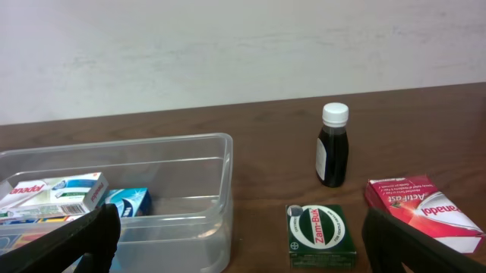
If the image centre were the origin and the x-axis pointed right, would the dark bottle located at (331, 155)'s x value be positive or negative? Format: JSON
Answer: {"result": "positive"}
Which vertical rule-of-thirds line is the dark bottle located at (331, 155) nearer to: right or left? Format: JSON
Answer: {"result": "right"}
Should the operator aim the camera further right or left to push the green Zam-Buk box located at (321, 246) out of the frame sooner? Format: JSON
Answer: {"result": "left"}
